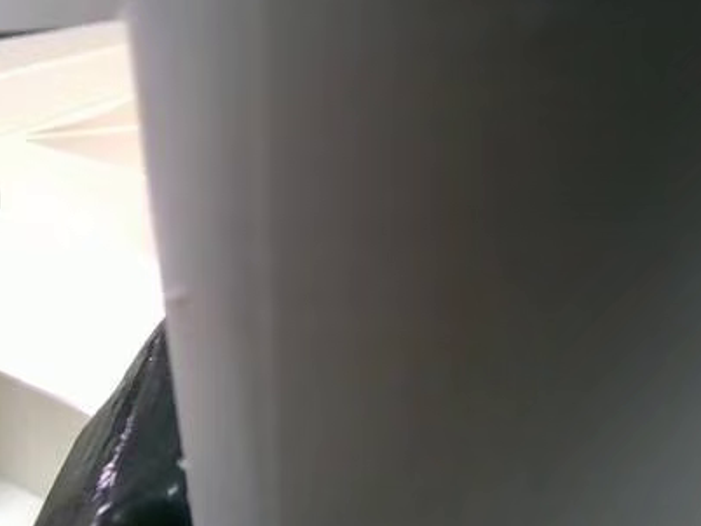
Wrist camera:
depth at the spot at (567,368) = 2.8in
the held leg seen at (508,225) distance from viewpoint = 2.5in
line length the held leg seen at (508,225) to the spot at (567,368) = 0.7in
